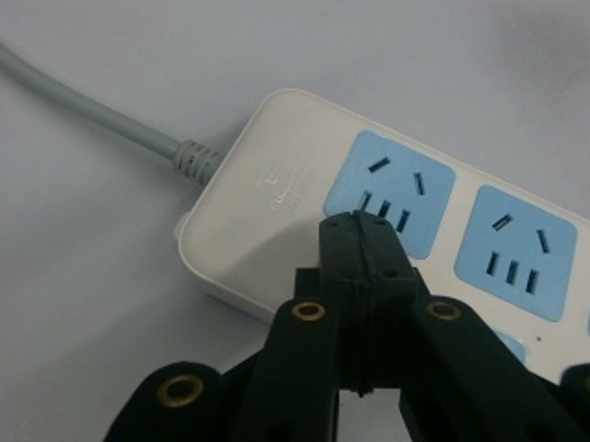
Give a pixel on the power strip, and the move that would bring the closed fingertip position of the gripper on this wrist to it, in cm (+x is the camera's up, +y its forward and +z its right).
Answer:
(439,249), offset (-0.1, 0.3, 2.7)

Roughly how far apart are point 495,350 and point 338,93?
135mm

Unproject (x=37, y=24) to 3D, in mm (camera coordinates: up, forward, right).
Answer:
(82, 172, -107)

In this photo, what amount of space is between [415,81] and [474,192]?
0.075 metres

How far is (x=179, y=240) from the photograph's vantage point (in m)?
0.113

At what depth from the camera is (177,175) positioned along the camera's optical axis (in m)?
0.151

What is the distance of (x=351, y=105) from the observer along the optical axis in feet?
0.554

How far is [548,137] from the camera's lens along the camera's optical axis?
0.171 metres

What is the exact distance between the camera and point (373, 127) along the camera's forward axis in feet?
0.428

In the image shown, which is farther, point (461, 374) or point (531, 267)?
point (531, 267)

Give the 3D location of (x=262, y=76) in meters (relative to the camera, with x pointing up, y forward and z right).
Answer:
(0.062, 0.171, -0.013)

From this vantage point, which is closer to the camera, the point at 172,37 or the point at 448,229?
the point at 448,229

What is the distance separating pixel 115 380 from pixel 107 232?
0.049 meters

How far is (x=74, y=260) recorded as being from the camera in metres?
0.137

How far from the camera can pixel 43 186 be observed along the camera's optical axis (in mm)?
146

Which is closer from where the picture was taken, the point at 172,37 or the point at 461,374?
the point at 461,374

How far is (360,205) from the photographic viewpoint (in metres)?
0.119
